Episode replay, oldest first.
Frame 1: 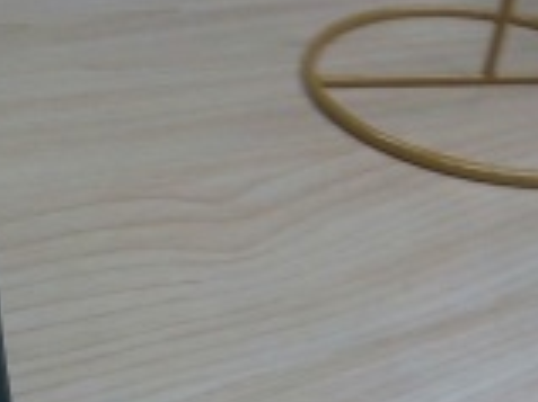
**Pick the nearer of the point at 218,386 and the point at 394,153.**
In this photo, of the point at 218,386 and the point at 394,153, the one closer to the camera is the point at 218,386.

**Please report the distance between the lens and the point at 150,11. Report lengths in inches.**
Judging by eye, the point at 150,11 is 14.6 in from the camera.

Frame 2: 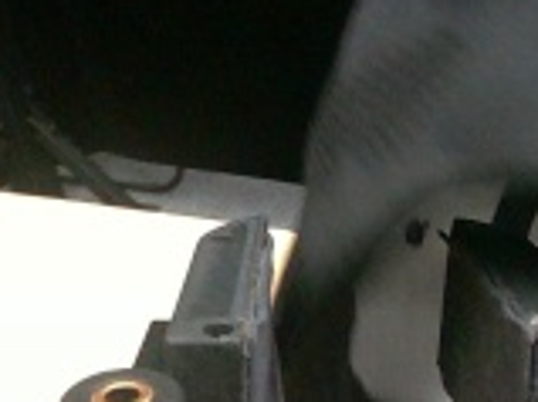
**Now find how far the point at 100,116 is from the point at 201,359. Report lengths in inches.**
The straight-line distance between the point at 201,359 and the point at 100,116 is 67.1 in.

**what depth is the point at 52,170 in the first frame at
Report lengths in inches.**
The depth of the point at 52,170 in the first frame is 10.0 in.

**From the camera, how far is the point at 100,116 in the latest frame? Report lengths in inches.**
The distance between the camera and the point at 100,116 in the latest frame comes out to 67.8 in.

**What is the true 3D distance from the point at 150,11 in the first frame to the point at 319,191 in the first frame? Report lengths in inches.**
The real-world distance between the point at 150,11 in the first frame and the point at 319,191 in the first frame is approximately 6.7 in.

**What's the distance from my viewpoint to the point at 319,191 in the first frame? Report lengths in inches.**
From where the picture was taken, the point at 319,191 in the first frame is about 9.8 in away.

